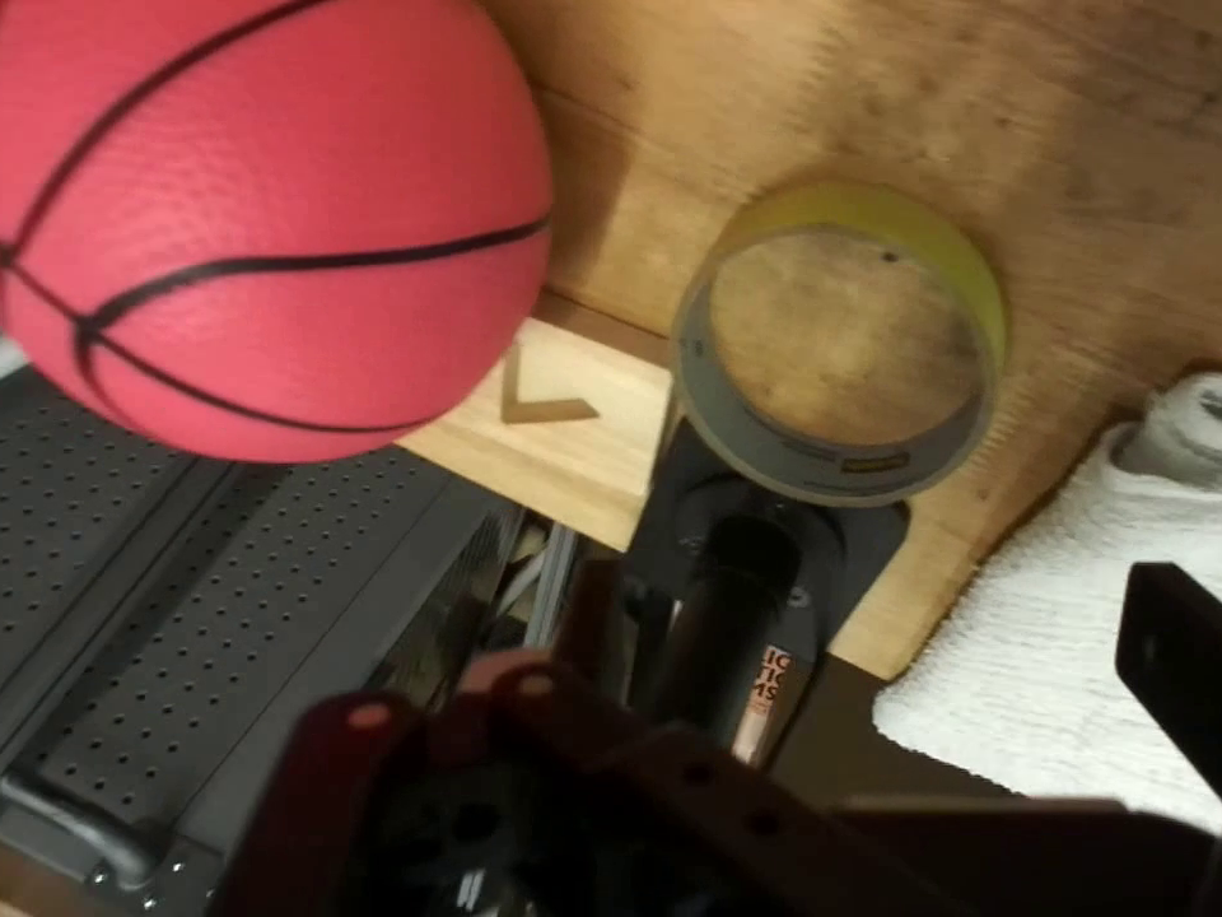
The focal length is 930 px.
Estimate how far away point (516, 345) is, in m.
0.272
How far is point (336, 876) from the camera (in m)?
0.083
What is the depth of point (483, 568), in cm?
153.7
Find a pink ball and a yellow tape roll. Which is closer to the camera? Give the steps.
Pink ball: pixel (251, 192), depth ~ 15.6 cm
Yellow tape roll: pixel (828, 473), depth ~ 26.0 cm
Comparison: 15.6 < 26.0
Closer to the camera: pink ball
